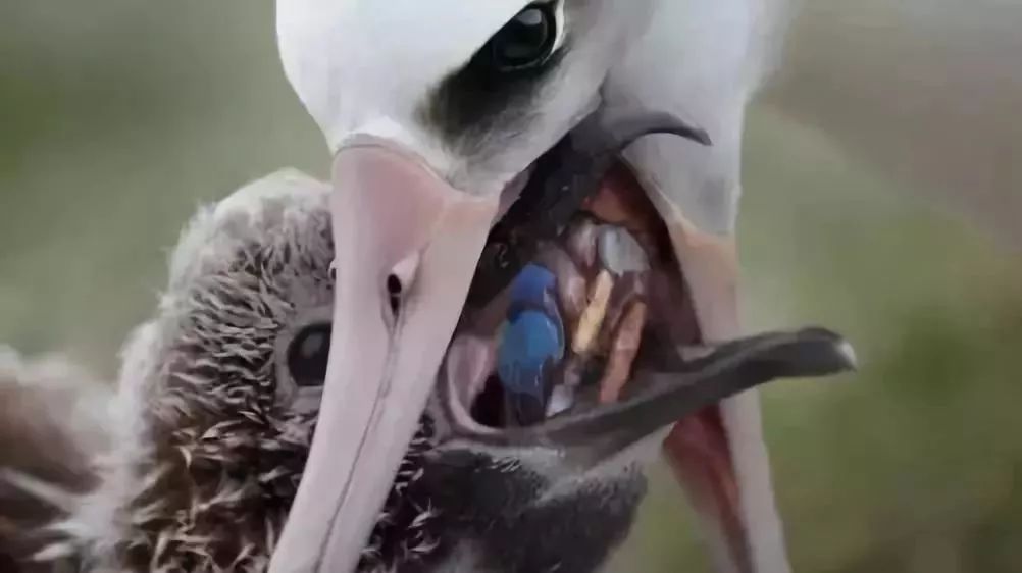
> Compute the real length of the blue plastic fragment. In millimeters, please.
approx. 32 mm
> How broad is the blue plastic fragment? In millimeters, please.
approx. 12 mm
